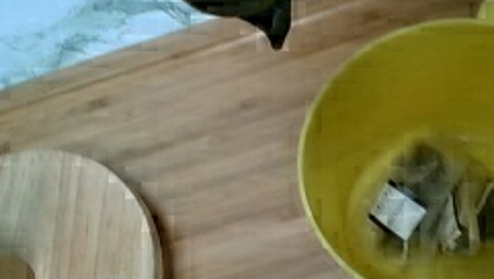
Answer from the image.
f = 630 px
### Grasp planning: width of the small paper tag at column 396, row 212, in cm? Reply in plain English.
Side to side, the width of the small paper tag at column 396, row 212 is about 2.0 centimetres.

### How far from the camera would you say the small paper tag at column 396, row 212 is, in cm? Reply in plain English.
The small paper tag at column 396, row 212 is at a depth of 26.6 centimetres.

